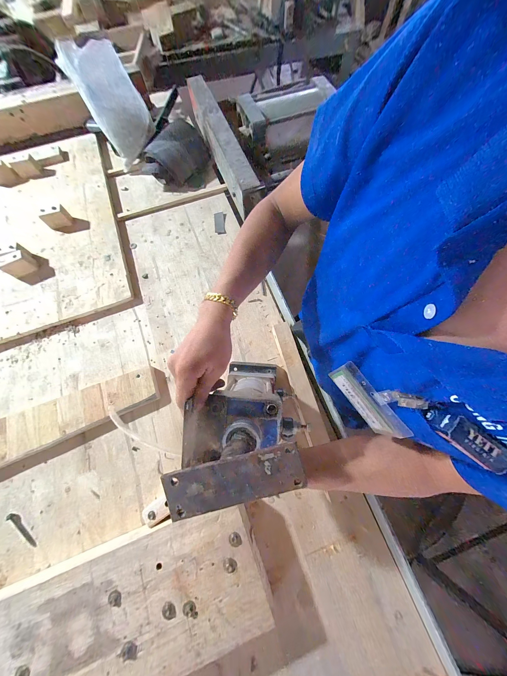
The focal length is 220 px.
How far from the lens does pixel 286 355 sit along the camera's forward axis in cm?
47.4

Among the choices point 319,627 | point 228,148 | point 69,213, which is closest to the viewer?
point 319,627

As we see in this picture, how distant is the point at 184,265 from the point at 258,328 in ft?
0.908

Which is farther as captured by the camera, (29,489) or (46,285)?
(46,285)

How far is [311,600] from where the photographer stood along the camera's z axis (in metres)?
0.371

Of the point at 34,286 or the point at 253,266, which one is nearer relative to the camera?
the point at 253,266

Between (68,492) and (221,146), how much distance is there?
2.780 ft

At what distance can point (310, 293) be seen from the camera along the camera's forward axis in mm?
366

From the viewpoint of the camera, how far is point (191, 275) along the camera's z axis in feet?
1.941

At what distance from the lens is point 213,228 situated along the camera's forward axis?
0.639 metres

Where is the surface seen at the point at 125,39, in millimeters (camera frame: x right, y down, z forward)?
(-560, -1307, 969)

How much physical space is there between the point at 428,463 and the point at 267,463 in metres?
0.247

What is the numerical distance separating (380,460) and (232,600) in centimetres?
30.1

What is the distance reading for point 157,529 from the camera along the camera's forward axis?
1.193 feet

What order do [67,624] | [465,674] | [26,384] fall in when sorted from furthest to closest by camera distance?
[465,674], [26,384], [67,624]

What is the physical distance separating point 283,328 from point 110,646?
1.860ft

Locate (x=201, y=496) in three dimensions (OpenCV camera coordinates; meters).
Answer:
(-0.044, 0.136, 0.189)

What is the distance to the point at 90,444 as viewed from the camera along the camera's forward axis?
455mm

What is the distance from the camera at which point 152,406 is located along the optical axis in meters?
0.475

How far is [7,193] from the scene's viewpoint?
2.227ft

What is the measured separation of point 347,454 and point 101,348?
0.555 metres

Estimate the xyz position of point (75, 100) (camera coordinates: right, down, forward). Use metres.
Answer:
(-0.583, -0.777, 0.723)

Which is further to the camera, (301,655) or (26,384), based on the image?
(26,384)
